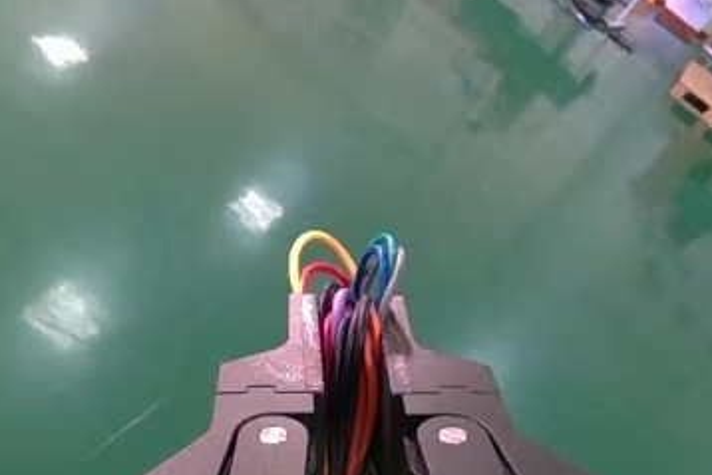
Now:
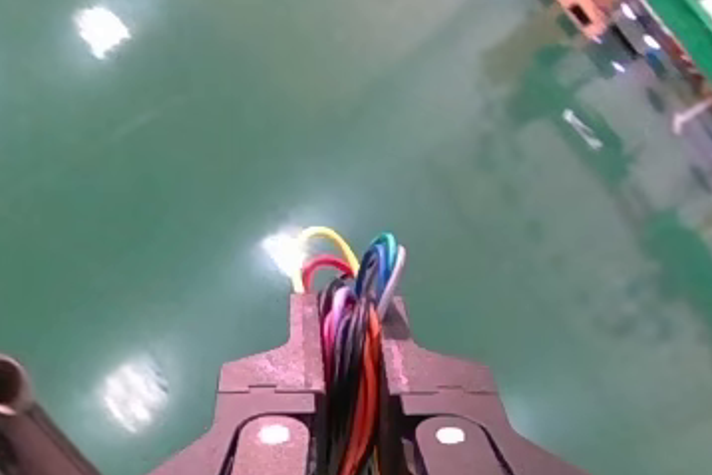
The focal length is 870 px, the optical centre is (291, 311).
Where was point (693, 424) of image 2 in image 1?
out of view
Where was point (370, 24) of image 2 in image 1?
[513, 171]
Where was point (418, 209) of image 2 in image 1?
[588, 341]
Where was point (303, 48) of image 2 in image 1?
[451, 203]
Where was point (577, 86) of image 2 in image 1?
out of view
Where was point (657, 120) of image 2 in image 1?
out of view
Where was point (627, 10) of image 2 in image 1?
out of view
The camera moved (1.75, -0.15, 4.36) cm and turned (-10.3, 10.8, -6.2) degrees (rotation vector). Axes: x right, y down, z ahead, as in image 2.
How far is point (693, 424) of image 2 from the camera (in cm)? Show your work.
Same point in image 1: out of view, so can't triangulate
Depth ≈ 309.5 cm
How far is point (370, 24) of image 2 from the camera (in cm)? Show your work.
Same point in image 1: (513, 171)
Lens distortion: small
Corrected for the turn = (513, 171) rotated by (10.3, -10.8, 6.2) degrees = (373, 28)
Disparity in y = 28 − 24 = 4 px, too small to triangulate
Depth ≈ 298.2 cm
